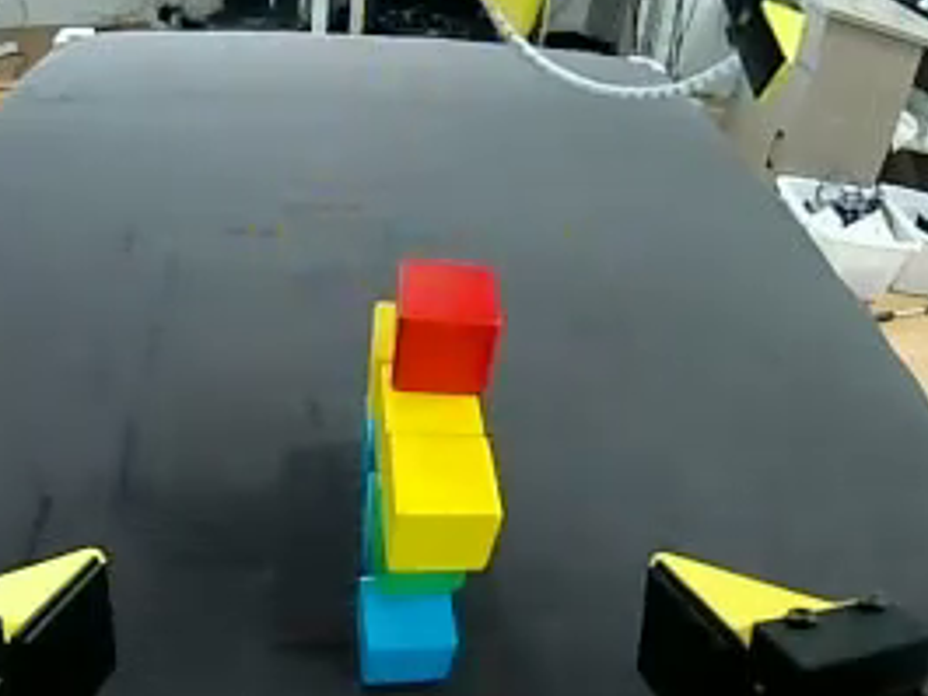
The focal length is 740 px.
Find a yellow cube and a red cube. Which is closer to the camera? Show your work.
Yellow cube: at (435, 480), depth ~ 20.6 cm
Red cube: at (453, 299), depth ~ 22.8 cm
Compare the depths: 20.6 < 22.8
Closer: yellow cube
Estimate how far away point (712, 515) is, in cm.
30.6
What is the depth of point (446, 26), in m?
2.787
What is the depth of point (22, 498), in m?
0.286
